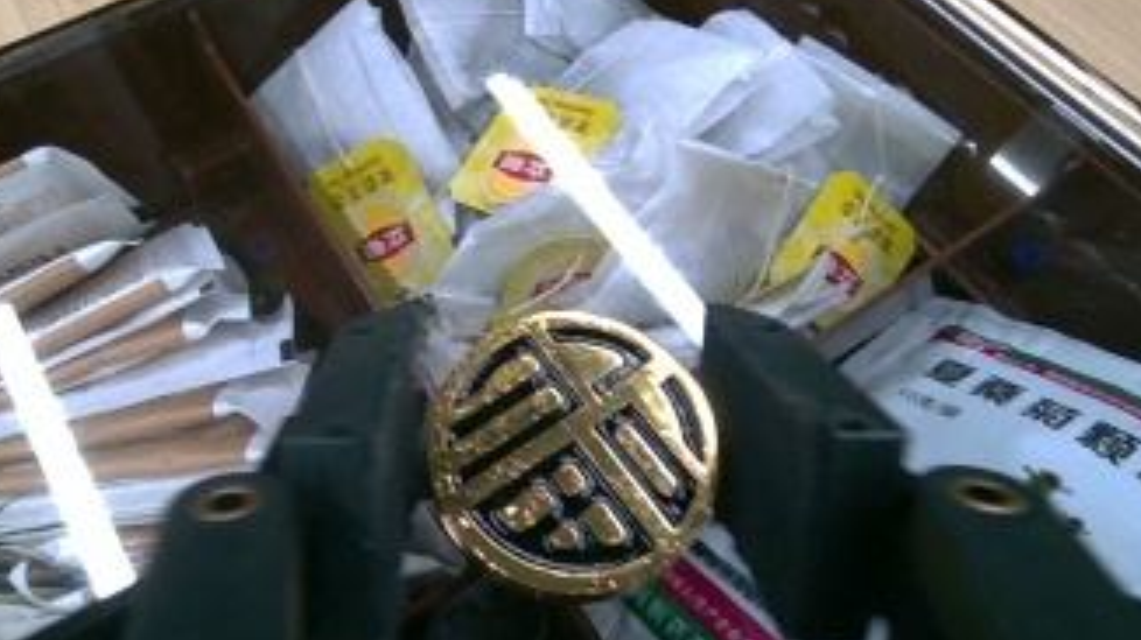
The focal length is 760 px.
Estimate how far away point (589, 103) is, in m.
0.154
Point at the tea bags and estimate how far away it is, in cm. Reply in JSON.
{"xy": [663, 120], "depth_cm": 14.5}
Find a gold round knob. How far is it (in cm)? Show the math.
Pixel: (575, 456)
Endpoints: (574, 313), (574, 596)
Apparent size = 596 − 313 = 283 px
True size ≈ 3.3 cm
Distance = focal length × true size / apparent size = 760 × 3.3 / 283 = 8.9 cm
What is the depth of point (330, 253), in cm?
14.0
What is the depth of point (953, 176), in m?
0.160
